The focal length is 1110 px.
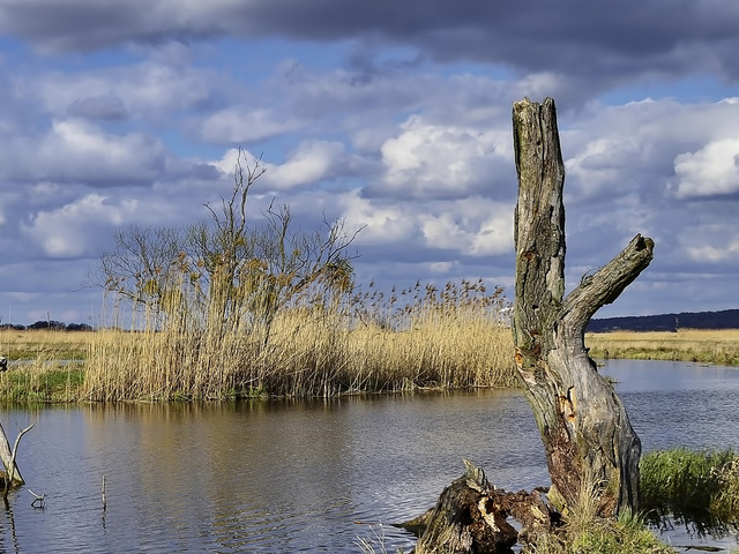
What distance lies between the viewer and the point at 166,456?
69.1 ft

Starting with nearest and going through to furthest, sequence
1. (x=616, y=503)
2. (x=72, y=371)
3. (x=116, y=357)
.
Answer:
1. (x=616, y=503)
2. (x=116, y=357)
3. (x=72, y=371)

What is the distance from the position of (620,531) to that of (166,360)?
21.3m

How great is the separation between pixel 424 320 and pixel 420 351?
1.51 meters

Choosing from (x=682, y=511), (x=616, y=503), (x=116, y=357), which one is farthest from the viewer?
(x=116, y=357)

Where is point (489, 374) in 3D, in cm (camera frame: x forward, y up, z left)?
(3958, -339, -408)

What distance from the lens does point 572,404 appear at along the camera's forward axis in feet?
42.4

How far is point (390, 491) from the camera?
17.6 meters

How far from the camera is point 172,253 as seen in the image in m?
32.5

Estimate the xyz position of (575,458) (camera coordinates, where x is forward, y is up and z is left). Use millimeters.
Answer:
(12959, -2048, -2293)

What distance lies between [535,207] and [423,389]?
2496cm

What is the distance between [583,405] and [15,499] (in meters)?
8.81

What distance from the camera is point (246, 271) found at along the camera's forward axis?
33.8m

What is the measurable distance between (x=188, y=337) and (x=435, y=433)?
373 inches

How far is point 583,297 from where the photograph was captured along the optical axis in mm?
13079

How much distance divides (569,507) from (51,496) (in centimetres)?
799

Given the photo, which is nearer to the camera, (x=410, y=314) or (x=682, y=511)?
(x=682, y=511)

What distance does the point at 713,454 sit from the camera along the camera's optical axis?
17399mm

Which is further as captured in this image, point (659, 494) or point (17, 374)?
point (17, 374)

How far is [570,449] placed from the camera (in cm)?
1301

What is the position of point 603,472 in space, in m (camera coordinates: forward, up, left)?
(12.82, -2.17, -2.57)

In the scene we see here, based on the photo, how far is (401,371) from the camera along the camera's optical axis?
37.7 m
